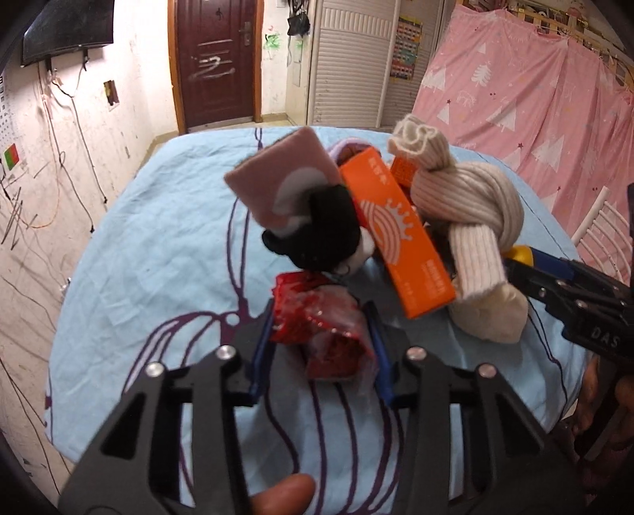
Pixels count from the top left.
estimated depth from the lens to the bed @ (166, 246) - 15 cm
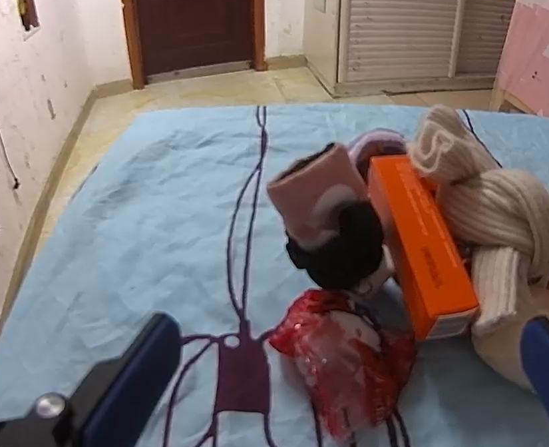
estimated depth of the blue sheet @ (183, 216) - 28 cm
